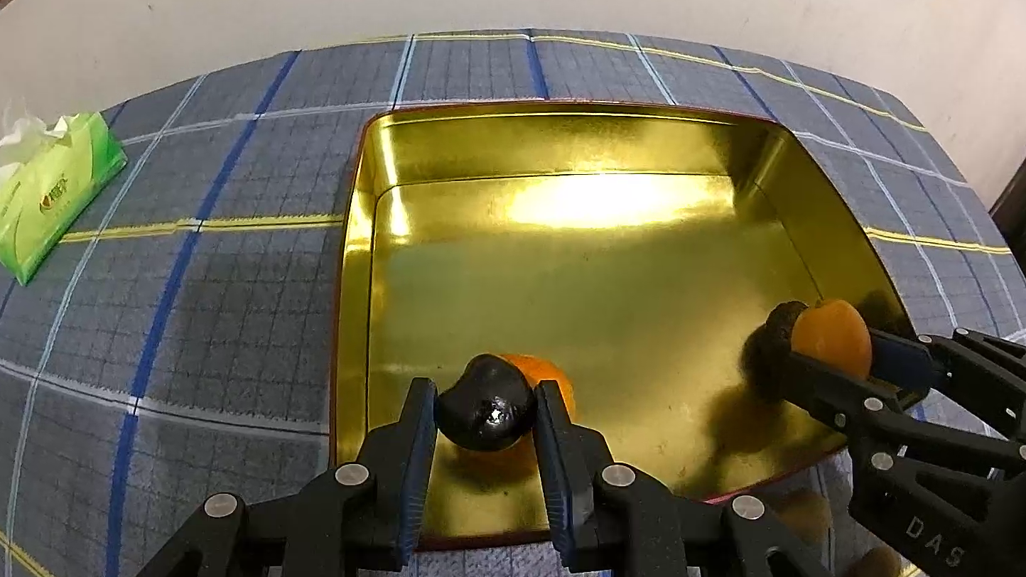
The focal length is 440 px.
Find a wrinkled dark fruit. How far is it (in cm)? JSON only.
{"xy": [486, 411], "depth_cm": 10.5}
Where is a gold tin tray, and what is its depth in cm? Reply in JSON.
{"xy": [620, 244], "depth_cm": 21.0}
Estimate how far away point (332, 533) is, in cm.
5.9
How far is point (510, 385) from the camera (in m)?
0.110
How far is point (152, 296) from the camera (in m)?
0.189
